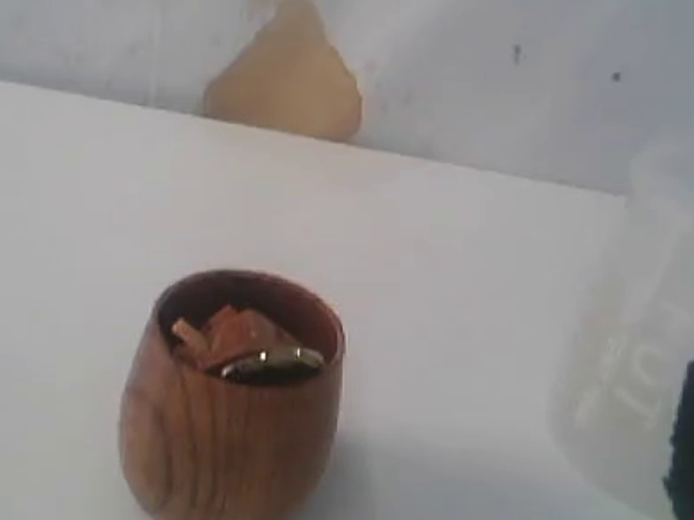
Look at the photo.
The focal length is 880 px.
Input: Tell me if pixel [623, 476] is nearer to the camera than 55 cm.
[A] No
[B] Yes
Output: [B] Yes
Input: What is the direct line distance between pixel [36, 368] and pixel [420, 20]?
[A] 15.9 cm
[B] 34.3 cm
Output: [B] 34.3 cm
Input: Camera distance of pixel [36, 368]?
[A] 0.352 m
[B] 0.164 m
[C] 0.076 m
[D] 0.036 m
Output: [A] 0.352 m
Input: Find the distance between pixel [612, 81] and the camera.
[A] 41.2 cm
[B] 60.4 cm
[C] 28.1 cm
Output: [B] 60.4 cm
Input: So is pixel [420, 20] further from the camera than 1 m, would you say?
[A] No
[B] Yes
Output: [A] No
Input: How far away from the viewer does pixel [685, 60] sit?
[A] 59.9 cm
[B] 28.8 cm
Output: [A] 59.9 cm
